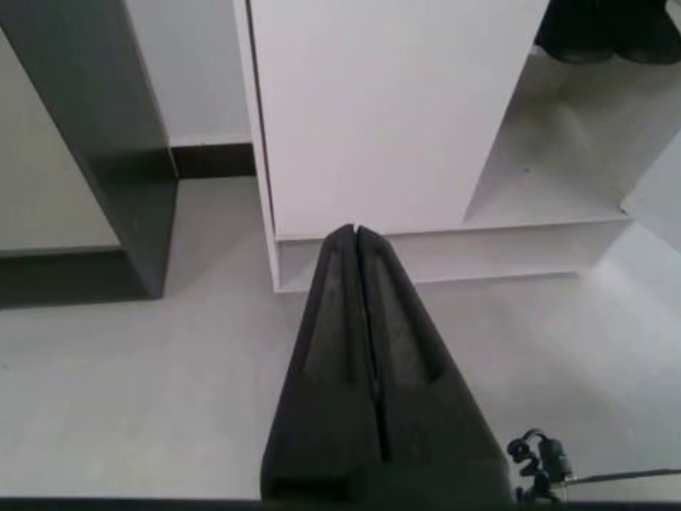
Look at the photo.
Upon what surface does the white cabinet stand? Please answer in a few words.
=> A pale, smooth floor
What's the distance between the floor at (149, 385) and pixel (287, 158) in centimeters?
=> Roughly 33.6 cm in a straight line.
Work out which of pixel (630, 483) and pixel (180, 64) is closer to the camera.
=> Pixel (630, 483) is nearer.
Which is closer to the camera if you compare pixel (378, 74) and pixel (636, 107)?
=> Pixel (378, 74) is nearer.
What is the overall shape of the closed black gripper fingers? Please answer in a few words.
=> Tapered, like a narrow triangle
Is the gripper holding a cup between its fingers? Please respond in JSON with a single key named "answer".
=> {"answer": "no"}
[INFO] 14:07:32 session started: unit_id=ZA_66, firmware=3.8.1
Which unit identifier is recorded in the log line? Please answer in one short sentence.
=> The recorded unit identifier is ZA_66.
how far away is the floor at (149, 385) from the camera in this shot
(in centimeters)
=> Depth: 56.6 cm.
